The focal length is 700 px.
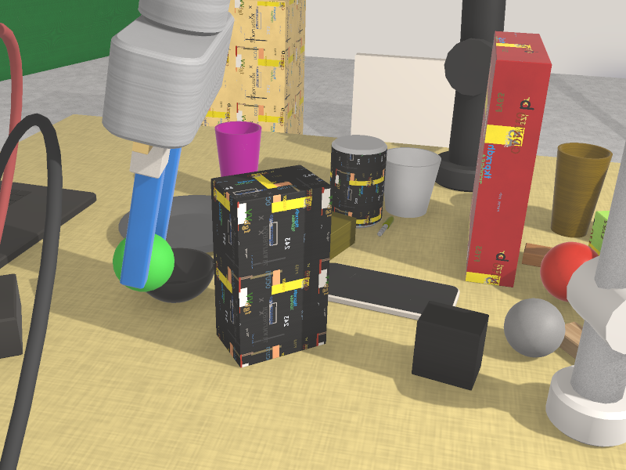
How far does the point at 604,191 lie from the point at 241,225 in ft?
2.374

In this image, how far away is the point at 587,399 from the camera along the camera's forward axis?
1.857ft

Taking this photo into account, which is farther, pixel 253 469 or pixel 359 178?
pixel 359 178

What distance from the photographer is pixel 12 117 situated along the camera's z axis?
23.63 inches

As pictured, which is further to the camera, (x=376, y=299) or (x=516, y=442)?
(x=376, y=299)

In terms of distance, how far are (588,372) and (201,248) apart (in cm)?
46.6

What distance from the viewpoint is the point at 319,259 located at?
642 mm

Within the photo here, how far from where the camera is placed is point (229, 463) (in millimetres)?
538

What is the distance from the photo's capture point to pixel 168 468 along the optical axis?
53.1 centimetres

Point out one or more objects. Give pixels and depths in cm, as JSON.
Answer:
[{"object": "block", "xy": [449, 345], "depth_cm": 61.7}, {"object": "ball", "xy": [534, 327], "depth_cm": 64.6}, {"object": "cup", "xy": [409, 181], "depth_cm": 94.2}]

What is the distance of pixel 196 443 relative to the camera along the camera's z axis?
1.825ft

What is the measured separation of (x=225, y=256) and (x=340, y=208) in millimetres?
328

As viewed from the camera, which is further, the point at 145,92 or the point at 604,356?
the point at 604,356

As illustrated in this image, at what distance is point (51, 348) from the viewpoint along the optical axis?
2.193 feet

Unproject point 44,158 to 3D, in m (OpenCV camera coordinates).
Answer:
(-0.444, -0.126, 1.153)

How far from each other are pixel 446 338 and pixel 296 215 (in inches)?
6.72

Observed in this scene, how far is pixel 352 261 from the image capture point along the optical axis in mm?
851

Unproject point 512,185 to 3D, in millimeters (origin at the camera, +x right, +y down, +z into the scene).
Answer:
(215, -54, 752)
